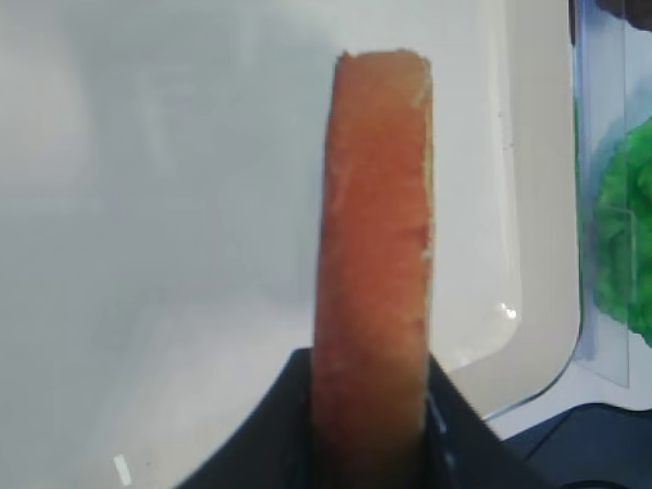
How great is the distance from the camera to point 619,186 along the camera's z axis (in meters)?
0.25

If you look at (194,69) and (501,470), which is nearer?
(501,470)

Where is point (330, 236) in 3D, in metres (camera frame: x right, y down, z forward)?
(0.001, -0.001, 0.085)

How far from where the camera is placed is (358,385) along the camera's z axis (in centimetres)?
8.2

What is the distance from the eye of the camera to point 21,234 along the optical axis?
0.18 meters

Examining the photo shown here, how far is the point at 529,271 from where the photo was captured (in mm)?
252

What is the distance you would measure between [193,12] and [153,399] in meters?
0.12

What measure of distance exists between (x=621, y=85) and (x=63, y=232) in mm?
198

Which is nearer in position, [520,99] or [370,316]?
[370,316]

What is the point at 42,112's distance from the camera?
175 millimetres

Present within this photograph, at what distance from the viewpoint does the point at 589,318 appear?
25.6 cm

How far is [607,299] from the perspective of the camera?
0.823ft

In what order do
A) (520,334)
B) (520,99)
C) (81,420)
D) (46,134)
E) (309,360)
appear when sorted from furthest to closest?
(520,334) > (520,99) > (81,420) > (46,134) > (309,360)

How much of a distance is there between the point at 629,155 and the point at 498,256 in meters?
0.07

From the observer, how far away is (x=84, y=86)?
178 millimetres

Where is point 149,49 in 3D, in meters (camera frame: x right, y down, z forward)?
(-0.050, -0.055, 0.181)

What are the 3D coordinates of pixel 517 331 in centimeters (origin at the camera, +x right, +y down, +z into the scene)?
(8.1, 3.7, 26.2)

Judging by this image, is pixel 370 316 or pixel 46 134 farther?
pixel 46 134

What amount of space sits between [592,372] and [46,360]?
0.23m

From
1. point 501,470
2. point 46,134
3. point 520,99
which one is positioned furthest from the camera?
point 520,99

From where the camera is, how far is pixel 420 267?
82mm

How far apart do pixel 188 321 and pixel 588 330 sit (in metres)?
0.16
